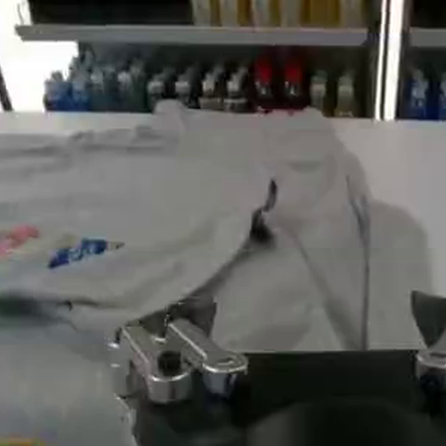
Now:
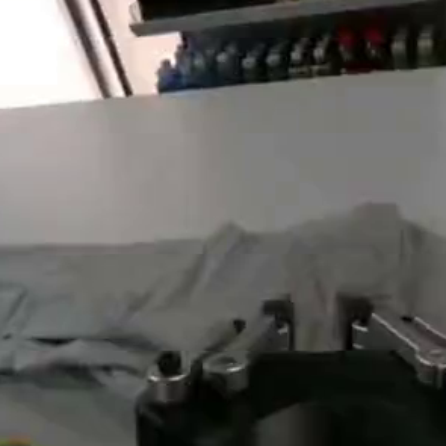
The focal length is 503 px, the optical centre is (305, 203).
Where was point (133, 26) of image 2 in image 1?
[20, 28]
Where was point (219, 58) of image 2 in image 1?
[121, 77]
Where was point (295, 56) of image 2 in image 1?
[207, 86]
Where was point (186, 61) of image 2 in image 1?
[82, 76]
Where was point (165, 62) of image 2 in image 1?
[56, 74]
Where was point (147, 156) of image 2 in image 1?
[17, 195]
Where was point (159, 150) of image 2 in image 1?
[36, 188]
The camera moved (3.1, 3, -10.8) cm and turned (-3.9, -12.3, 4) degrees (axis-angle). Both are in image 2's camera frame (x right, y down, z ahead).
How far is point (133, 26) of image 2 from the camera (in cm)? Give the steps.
In image 1: (20, 28)
Lens distortion: small
Without the rotation = (20, 28) rotated by (3.9, 12.3, -4) degrees = (133, 22)
Shift in y = 22 - 26 = -4 px, too small to triangulate
Depth ≈ 146.5 cm
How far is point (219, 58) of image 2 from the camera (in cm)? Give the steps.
In image 1: (121, 77)
Lens distortion: small
Without the rotation = (121, 77) rotated by (3.9, 12.3, -4) degrees = (225, 57)
Shift in x = 225 - 219 = 6 px, too small to triangulate
Depth ≈ 147.7 cm
